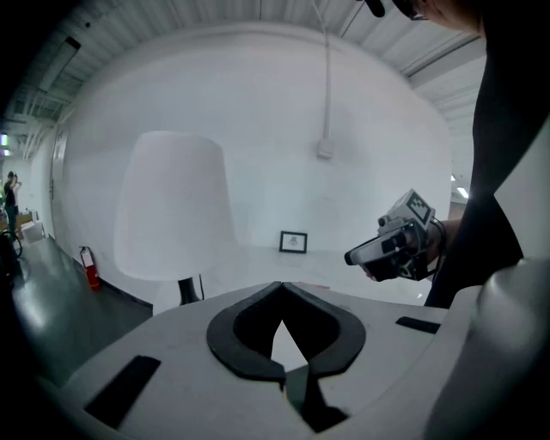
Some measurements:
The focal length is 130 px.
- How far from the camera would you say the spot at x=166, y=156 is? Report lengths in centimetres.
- About 11.0 centimetres.
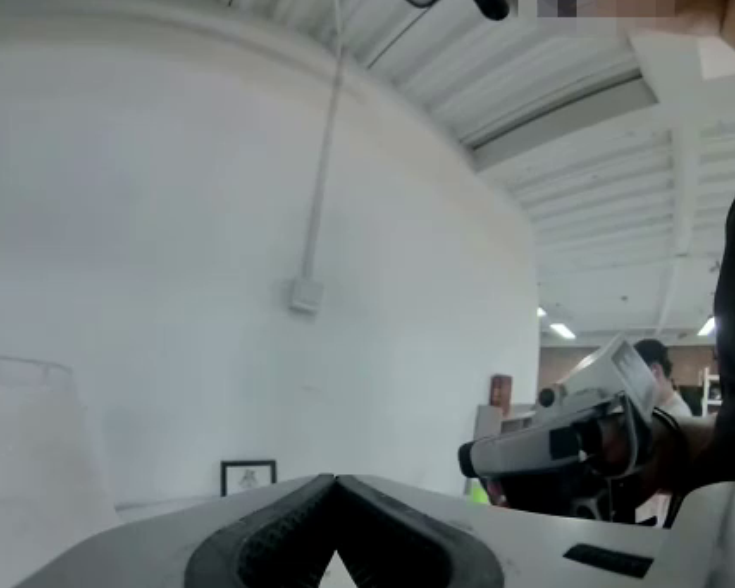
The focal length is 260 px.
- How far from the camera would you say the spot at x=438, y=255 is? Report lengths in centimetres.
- About 120.4 centimetres.
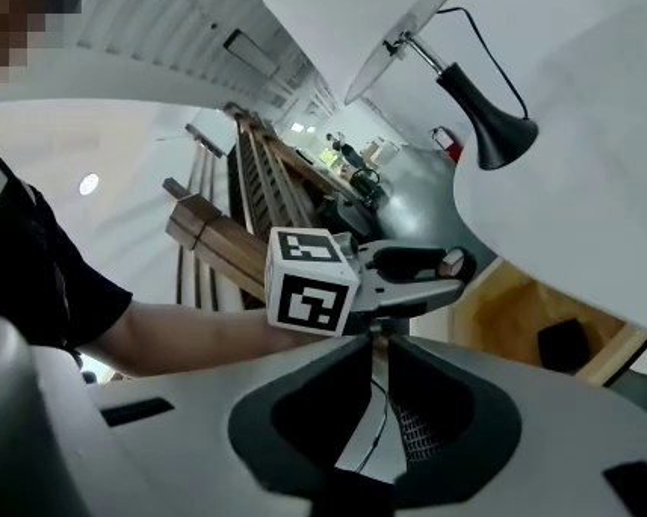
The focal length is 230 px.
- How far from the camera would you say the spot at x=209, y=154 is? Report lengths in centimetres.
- About 431.4 centimetres.
